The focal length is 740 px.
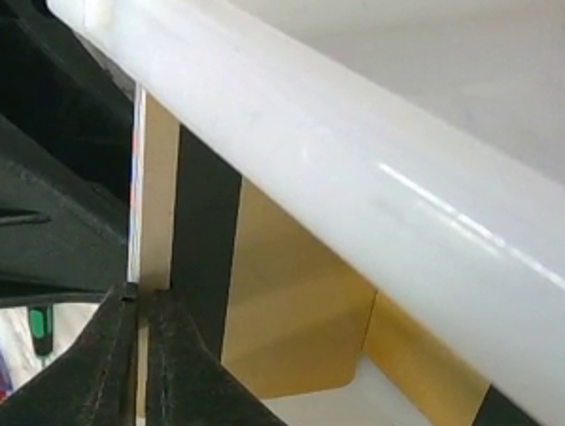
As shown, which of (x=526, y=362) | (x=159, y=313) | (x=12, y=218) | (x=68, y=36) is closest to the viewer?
(x=526, y=362)

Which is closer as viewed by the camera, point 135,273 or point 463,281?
point 463,281

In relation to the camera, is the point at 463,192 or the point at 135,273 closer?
the point at 463,192

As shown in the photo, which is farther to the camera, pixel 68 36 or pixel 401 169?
pixel 68 36

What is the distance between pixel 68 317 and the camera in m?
0.373

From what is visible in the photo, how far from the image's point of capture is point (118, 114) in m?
0.191

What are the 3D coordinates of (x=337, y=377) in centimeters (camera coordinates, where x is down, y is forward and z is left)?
(3.8, 17.7, -1.2)

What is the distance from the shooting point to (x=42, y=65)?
0.191 m

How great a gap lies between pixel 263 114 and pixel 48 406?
0.137 ft

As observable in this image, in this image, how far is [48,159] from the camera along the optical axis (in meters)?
0.169

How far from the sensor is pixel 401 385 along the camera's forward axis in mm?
172

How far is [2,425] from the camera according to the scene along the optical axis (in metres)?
0.077

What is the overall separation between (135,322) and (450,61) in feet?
0.210

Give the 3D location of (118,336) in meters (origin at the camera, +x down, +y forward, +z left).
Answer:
(0.019, 0.112, 0.025)

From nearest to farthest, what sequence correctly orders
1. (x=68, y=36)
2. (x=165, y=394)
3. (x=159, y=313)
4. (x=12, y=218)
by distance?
1. (x=165, y=394)
2. (x=159, y=313)
3. (x=12, y=218)
4. (x=68, y=36)

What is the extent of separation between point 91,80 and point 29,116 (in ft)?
0.072

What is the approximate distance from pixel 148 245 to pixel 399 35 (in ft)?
0.193

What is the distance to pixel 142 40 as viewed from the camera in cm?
9.5

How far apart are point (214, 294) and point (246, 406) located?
0.063 metres

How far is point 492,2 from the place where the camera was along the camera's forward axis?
113 mm

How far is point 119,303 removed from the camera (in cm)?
13.0

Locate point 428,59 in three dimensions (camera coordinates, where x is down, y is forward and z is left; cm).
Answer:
(-1.9, 9.6, -1.8)
